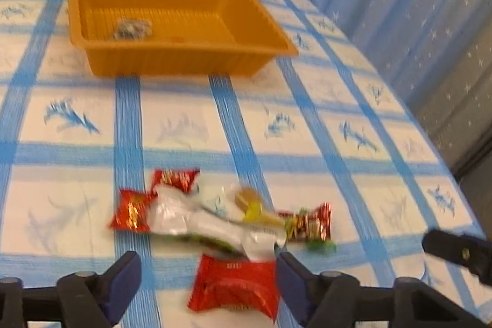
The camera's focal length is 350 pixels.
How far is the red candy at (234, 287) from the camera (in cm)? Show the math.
True size ≈ 3.3 cm
Edge pixels: (232, 307), (238, 261)
Size in pixels = √((238 − 232)² + (307 − 261)²) = 46 px
Depth = focal length × true size / size in pixels = 350 × 3.3 / 46 = 25.1 cm
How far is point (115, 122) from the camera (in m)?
0.336
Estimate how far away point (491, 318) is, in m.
0.299
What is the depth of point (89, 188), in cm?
28.1
